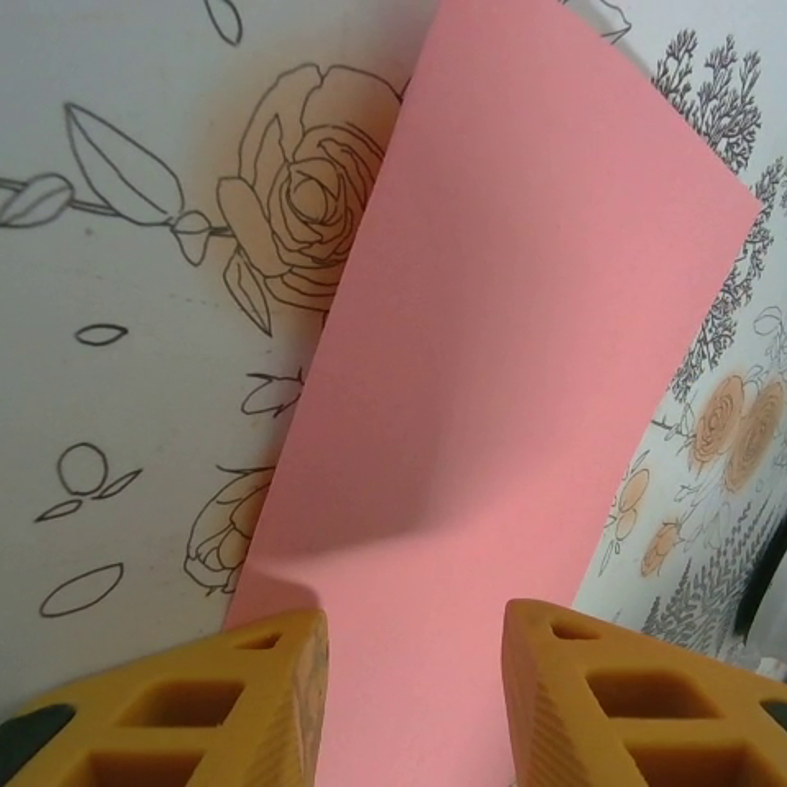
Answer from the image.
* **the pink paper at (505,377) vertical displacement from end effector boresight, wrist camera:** 3.1 cm up.
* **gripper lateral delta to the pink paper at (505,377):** 1.4 cm to the right.
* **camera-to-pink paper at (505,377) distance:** 10.0 cm.
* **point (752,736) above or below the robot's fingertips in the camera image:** Below.
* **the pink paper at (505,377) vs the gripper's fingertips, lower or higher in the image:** Higher.
